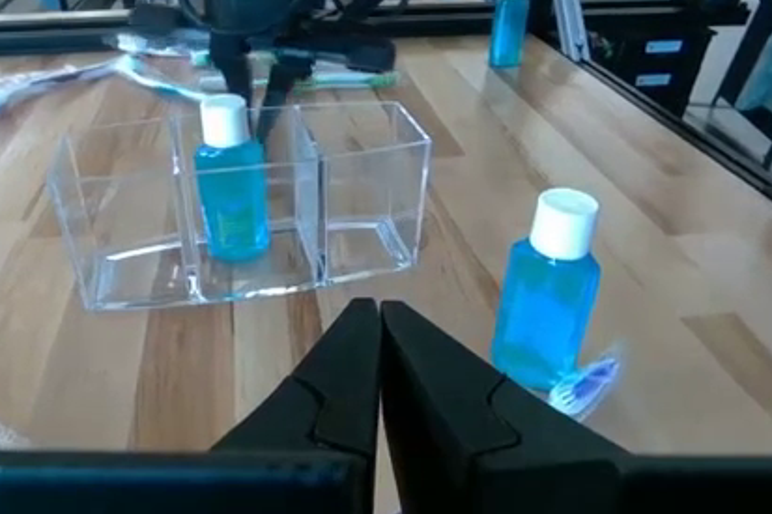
### Give your best guess for how wide the white cap located at (567, 208) is. No need to be exact. Spell it out.
One inch.

